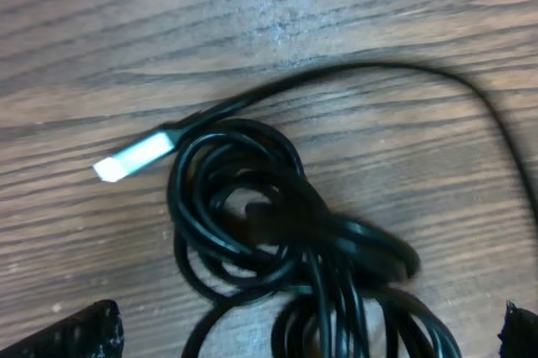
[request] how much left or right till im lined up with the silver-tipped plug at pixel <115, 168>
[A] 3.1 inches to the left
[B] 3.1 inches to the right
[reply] A
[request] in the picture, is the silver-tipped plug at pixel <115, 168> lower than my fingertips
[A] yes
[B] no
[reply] B
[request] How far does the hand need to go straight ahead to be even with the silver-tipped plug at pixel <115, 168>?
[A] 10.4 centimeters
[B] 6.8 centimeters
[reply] B
